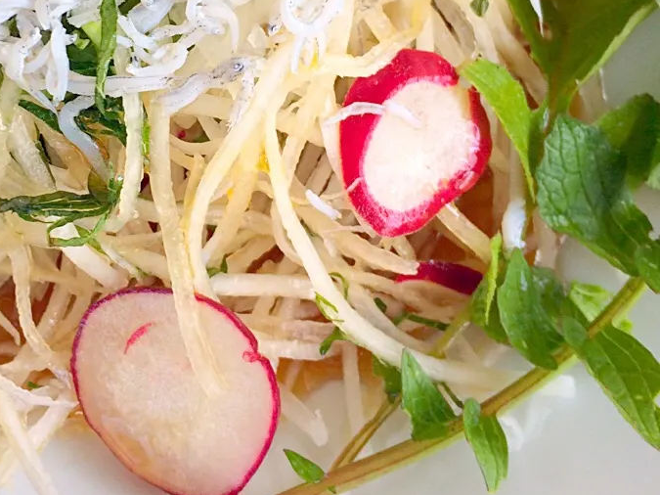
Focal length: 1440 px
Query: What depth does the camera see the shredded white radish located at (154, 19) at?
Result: The depth is 18.4 cm.
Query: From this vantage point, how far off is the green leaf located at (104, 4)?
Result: I'd estimate 18.0 cm.
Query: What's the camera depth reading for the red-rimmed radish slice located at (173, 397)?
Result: 19.4 cm from the camera.
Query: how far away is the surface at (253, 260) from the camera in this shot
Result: 20.6 cm from the camera.
